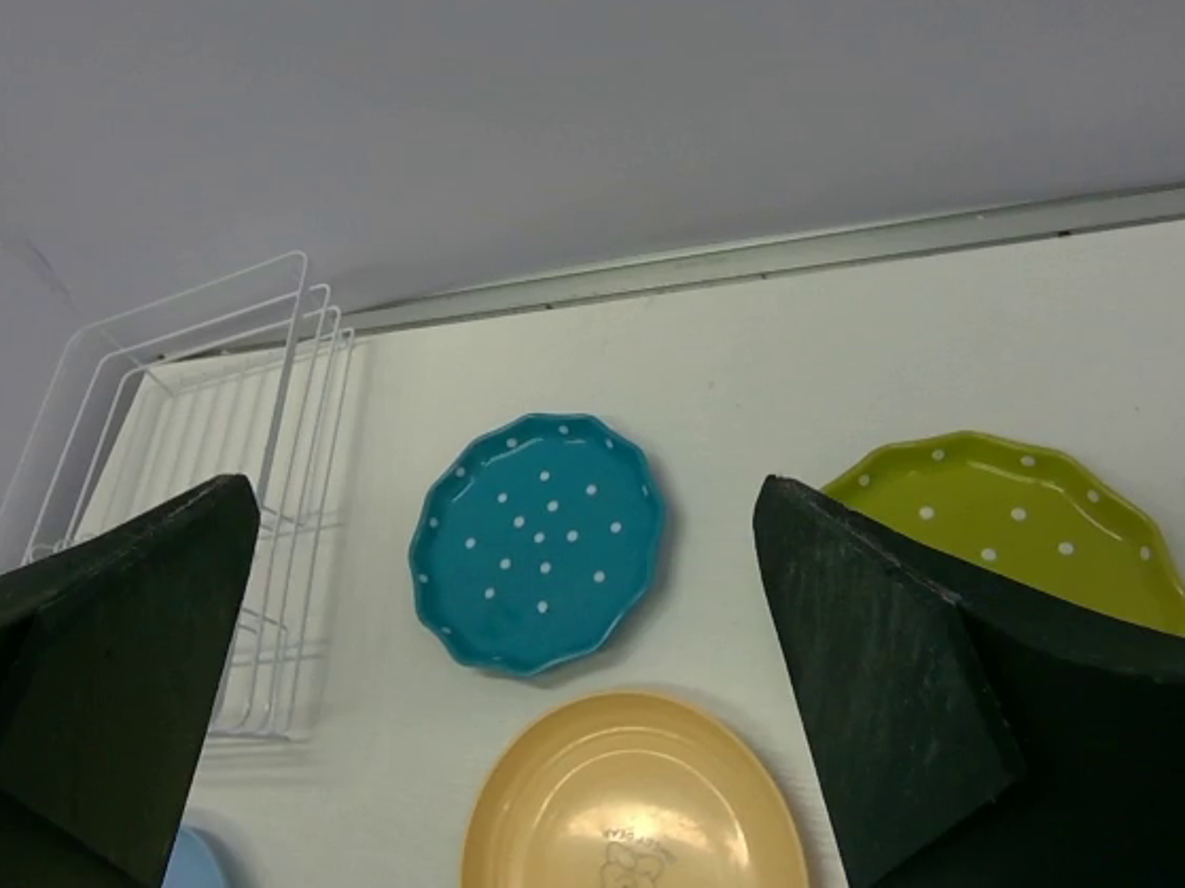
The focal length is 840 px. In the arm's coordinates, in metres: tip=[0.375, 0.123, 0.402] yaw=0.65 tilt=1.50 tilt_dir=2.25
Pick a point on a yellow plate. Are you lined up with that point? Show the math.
Yellow plate: pixel (626, 791)
Spot straight below the gripper: (837, 816)
Offset right in the picture ≈ -0.115 m
Offset up in the picture ≈ 0.021 m
Picture right, in the arm's axes = (cos(yaw), sin(yaw)) = (cos(0.65), sin(0.65)) = (0.796, 0.605)
Picture up, in the arm's axes = (-sin(yaw), cos(yaw)) = (-0.605, 0.796)
Move = offset right × picture right + offset up × picture up = -0.115 × (0.796, 0.605) + 0.021 × (-0.605, 0.796) = (-0.104, -0.053) m
Goal = tip + move = (0.375, 0.123) + (-0.104, -0.053) = (0.271, 0.070) m
Distance to move = √((-0.104)² + (-0.053)²) = 0.117 m
Lined up (within 0.02 m)? 0.117 ≥ 0.02, so no
